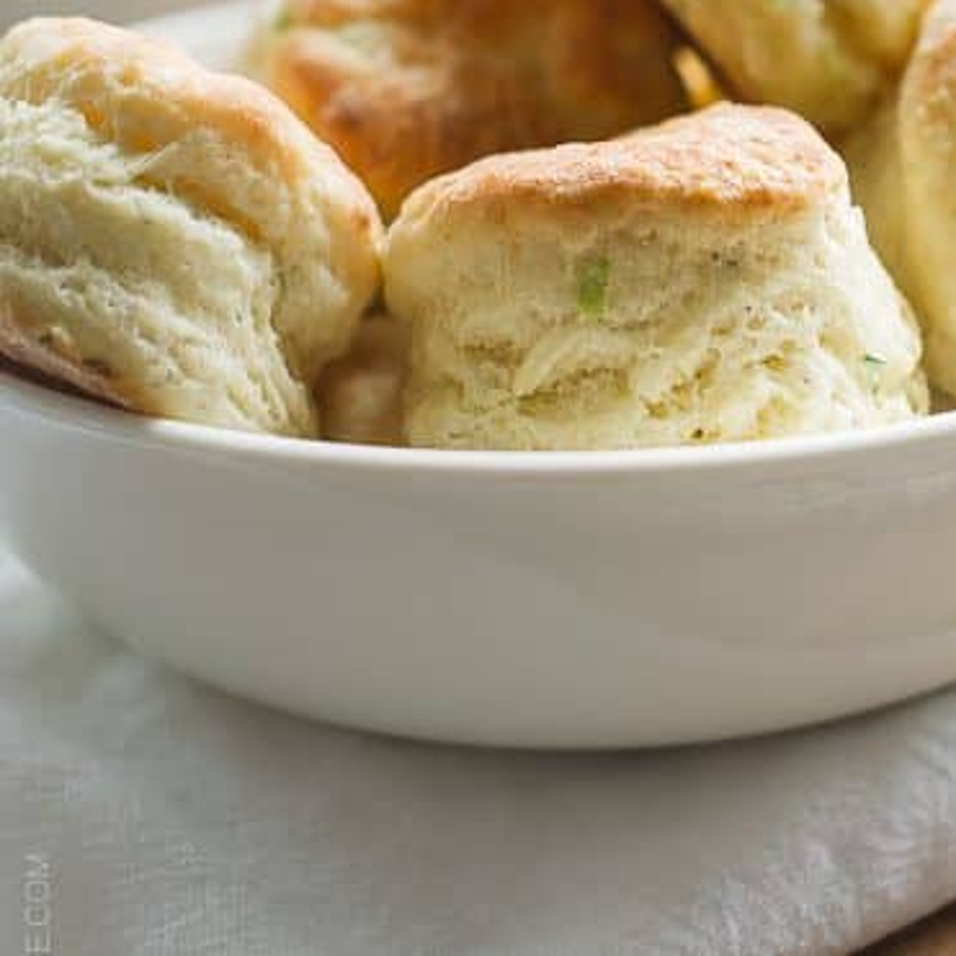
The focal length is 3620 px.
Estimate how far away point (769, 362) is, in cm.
42.3
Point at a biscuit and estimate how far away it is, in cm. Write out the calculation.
Pixel: (650, 292)
Opposite edges: (392, 302), (892, 287)
Span in pixels = √((892 − 392)² + (302 − 287)²) = 500 px
Actual span ≈ 5.8 cm
Depth = focal length × actual span ÷ span in pixels = 3620 × 5.8 ÷ 500 = 42.0 cm
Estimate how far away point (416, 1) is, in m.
0.491
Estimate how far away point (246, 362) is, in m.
0.418
